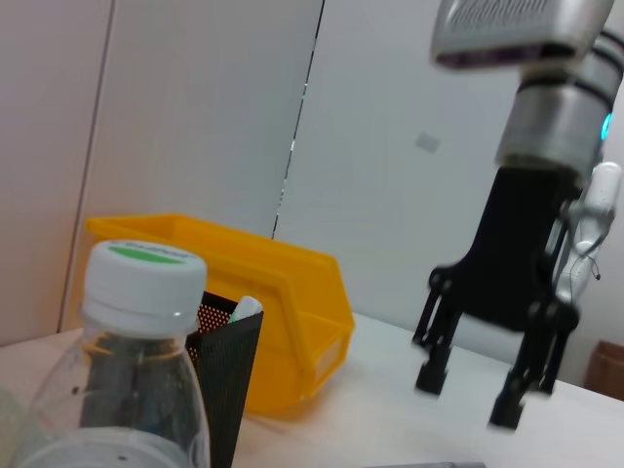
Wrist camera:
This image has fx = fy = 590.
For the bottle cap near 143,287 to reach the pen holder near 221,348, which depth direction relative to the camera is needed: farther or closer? Farther
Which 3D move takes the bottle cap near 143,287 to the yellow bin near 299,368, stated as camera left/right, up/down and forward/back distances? Right by 1.5 inches; down by 3.4 inches; forward by 11.6 inches
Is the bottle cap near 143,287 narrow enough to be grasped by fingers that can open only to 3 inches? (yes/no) Yes
